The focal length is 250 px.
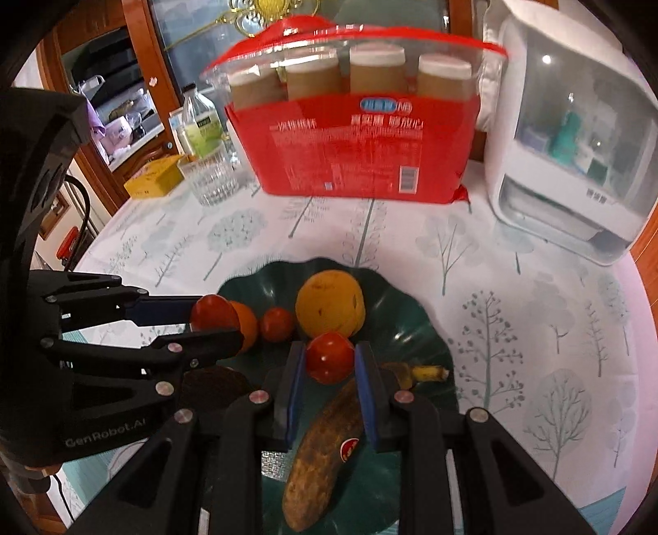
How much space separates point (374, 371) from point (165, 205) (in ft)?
1.632

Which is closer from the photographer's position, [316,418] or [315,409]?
[316,418]

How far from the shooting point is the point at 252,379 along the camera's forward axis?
0.193 metres

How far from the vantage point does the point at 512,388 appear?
0.160 meters

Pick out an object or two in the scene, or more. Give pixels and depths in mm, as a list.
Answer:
- smaller red tomato (330, 357): 119 mm
- browned banana (325, 445): 131 mm

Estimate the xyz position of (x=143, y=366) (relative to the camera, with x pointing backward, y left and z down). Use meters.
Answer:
(-0.076, 0.074, 0.033)

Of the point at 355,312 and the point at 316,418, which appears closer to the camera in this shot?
the point at 316,418

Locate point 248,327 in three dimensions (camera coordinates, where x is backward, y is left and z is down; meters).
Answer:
(-0.195, 0.066, 0.036)

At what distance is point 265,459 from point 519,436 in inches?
8.20

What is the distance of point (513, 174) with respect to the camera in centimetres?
20.0

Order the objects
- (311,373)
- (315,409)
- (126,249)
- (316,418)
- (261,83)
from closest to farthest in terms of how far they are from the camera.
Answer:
1. (311,373)
2. (316,418)
3. (315,409)
4. (261,83)
5. (126,249)

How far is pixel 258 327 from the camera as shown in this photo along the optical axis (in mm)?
205

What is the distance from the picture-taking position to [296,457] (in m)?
0.131

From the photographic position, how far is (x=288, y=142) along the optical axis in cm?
25.3

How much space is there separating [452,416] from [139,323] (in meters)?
0.164

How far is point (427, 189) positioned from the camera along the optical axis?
277mm

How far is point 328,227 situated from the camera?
11.57 inches

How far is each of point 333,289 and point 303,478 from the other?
130mm
